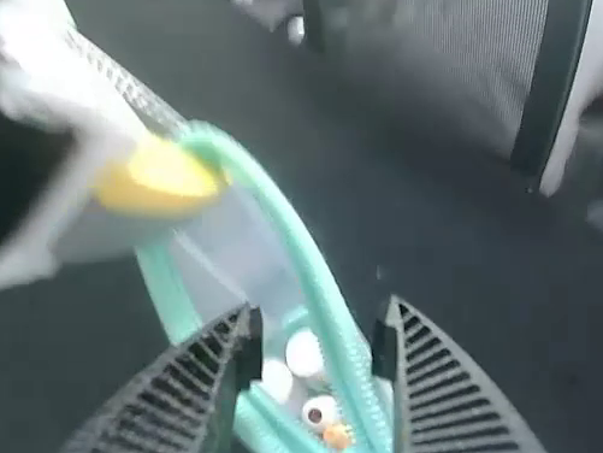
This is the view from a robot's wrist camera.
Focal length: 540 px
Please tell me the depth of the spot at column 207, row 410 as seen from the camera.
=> 9.4 centimeters
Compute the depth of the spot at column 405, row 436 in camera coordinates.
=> 8.8 centimeters
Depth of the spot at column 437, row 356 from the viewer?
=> 10.7 centimeters
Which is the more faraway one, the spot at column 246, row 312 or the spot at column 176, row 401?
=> the spot at column 246, row 312
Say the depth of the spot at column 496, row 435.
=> 8.7 centimeters
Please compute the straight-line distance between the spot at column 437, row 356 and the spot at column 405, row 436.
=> 2.3 centimeters
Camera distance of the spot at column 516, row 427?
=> 8.8 centimeters
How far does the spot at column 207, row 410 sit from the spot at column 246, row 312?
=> 3.6 centimeters
